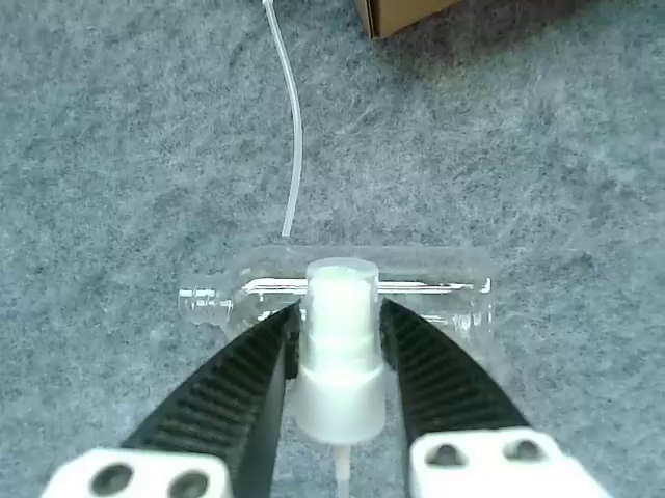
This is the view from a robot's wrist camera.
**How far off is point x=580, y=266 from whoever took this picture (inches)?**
I'd estimate 7.1 in.

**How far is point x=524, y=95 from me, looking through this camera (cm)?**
Approximately 17.8 cm.

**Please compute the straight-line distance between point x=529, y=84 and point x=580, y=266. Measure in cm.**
7.1 cm

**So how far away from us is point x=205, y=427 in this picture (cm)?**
Depth: 8.7 cm.

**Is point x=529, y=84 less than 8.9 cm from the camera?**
No

